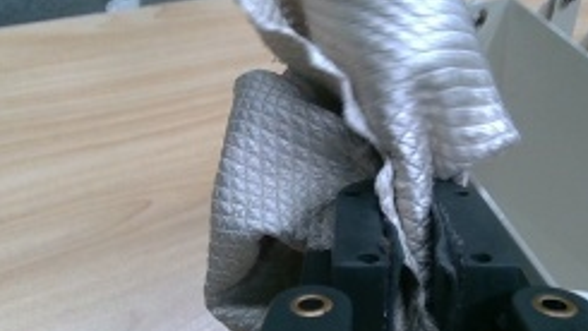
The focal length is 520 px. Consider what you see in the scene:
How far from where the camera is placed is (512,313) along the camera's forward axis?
6.7 cm

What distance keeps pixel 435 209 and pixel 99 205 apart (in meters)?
0.24

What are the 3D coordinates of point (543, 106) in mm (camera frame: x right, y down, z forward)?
(87, -21, 173)

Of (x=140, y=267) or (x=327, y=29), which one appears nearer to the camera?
(x=327, y=29)

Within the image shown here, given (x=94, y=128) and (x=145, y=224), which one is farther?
(x=94, y=128)

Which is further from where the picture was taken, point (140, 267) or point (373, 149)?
point (140, 267)

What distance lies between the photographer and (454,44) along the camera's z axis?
0.09 m

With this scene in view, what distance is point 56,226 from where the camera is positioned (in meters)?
0.28

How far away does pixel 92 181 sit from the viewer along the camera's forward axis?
0.982 feet

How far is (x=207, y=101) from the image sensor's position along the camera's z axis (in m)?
0.35

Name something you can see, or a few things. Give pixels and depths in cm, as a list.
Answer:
- pale grey woven cloth (370, 51): 9.4 cm

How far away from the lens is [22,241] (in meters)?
0.27

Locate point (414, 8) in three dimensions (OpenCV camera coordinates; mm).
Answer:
(22, -28, 93)

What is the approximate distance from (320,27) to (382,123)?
0.02m

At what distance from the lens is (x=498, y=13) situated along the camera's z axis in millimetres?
180

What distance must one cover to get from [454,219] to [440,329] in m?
0.02

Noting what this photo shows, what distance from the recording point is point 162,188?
11.83 inches

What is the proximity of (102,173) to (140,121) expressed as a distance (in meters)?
0.04
